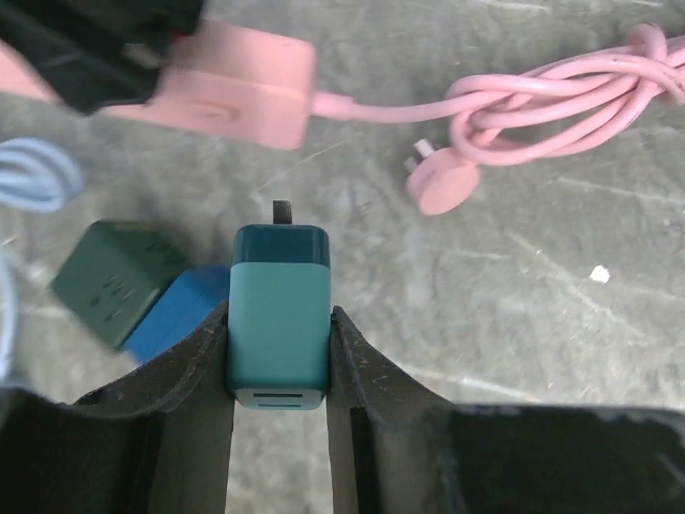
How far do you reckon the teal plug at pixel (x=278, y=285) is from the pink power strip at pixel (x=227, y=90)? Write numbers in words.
Ninety-four millimetres
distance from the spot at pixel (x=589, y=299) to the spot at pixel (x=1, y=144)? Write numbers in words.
Three hundred ninety millimetres
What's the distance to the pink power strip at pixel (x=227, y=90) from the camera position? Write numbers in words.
One hundred seventy-four millimetres
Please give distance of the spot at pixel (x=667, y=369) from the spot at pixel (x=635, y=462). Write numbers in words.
Two hundred ninety-one millimetres
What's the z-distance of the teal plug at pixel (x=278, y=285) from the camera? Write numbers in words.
One hundred eighteen millimetres
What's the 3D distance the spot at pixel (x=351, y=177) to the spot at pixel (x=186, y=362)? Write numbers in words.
Two hundred six millimetres
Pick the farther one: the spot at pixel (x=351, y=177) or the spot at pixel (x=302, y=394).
The spot at pixel (x=351, y=177)
